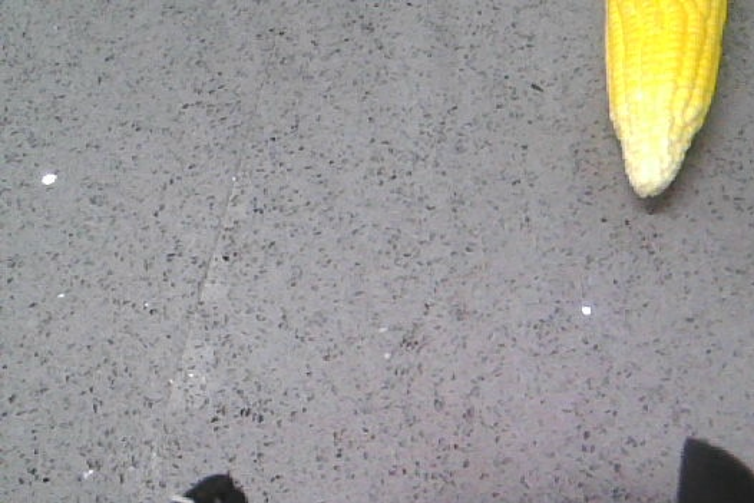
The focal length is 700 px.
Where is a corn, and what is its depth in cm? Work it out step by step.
Position in the image: (660, 79)
Opposite edges: (608, 99), (713, 99)
Apparent span = 713 − 608 = 105 px
True span ≈ 4.0 cm
Distance = focal length × true span ÷ apparent span = 700 × 4.0 ÷ 105 = 26.7 cm
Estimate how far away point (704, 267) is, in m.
0.276
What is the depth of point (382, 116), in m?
0.314
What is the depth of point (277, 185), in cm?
29.9
